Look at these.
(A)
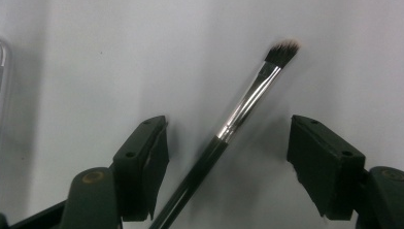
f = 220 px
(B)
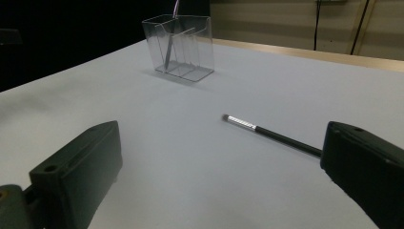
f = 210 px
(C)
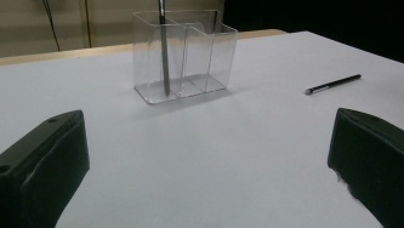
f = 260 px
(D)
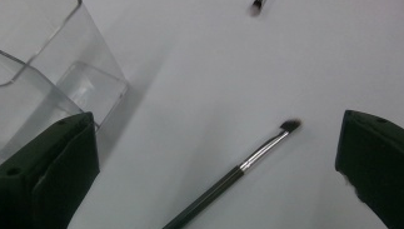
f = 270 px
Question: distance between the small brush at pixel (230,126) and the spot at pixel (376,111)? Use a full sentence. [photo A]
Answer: The 3D distance between the small brush at pixel (230,126) and the spot at pixel (376,111) comes to 2.8 inches.

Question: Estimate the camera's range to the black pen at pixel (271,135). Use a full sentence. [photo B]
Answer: Seen from the camera, the black pen at pixel (271,135) lies at a depth of 9.5 inches.

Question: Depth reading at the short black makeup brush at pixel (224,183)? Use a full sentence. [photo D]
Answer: The depth at the short black makeup brush at pixel (224,183) is 6.9 inches.

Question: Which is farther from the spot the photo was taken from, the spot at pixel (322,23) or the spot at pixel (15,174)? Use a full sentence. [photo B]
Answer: Out of the spot at pixel (322,23) and the spot at pixel (15,174), the one further from the camera is the spot at pixel (322,23).

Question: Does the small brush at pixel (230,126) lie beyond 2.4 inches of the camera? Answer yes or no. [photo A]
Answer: yes

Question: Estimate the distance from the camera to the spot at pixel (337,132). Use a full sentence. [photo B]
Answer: The photo places the spot at pixel (337,132) at a depth of 3.1 inches.

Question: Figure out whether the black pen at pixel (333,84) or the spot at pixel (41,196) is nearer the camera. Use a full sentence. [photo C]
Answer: Between the spot at pixel (41,196) and the black pen at pixel (333,84), the one that comes first in depth is the spot at pixel (41,196).

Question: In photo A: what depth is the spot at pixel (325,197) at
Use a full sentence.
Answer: The estimated depth of the spot at pixel (325,197) from the camera is 2.7 inches.

